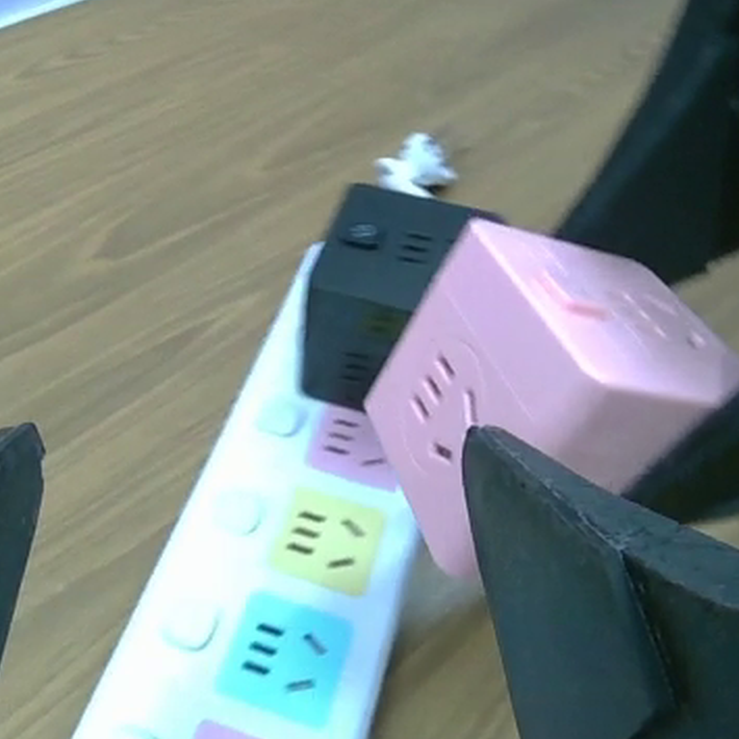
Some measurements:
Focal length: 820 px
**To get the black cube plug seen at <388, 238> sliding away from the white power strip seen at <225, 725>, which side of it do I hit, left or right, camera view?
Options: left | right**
left

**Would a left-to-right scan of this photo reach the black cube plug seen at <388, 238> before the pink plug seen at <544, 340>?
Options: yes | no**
yes

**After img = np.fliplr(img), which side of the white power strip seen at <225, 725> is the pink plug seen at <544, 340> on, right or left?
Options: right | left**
left

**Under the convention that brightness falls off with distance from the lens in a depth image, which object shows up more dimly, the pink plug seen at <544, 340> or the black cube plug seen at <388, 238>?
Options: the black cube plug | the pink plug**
the black cube plug

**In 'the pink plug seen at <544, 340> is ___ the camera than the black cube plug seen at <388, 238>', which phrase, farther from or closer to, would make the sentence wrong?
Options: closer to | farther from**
farther from

